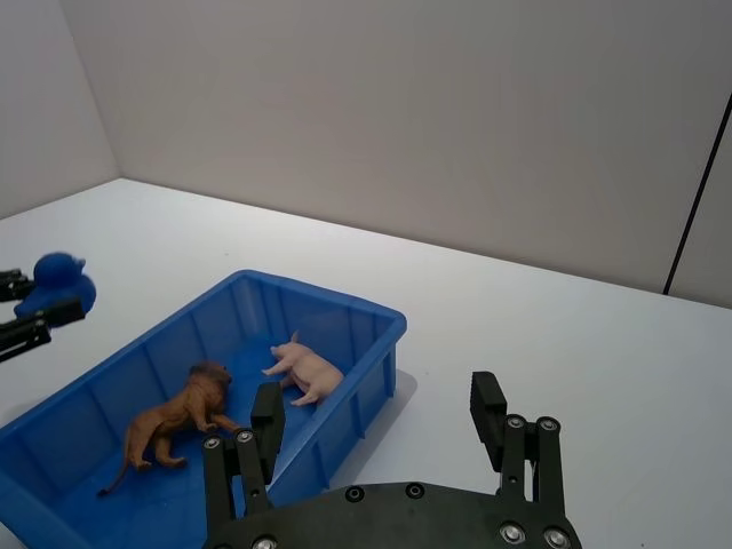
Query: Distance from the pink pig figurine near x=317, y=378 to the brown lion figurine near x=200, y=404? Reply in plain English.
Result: The straight-line distance between the brown lion figurine near x=200, y=404 and the pink pig figurine near x=317, y=378 is 8.9 centimetres.
